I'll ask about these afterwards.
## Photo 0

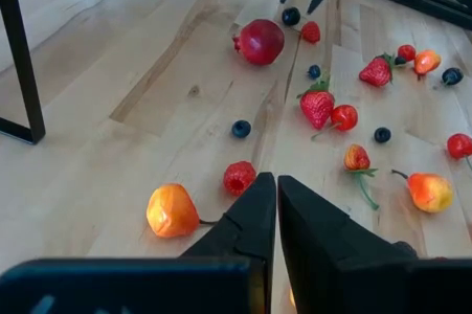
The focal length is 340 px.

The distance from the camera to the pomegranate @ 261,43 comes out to 360mm.
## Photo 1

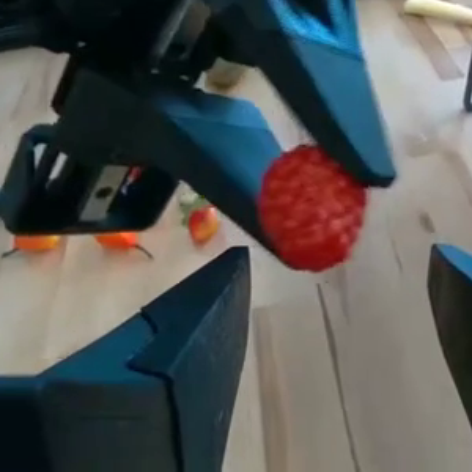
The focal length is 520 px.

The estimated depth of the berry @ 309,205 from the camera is 95mm.
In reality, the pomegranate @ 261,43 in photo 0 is 50mm wide.
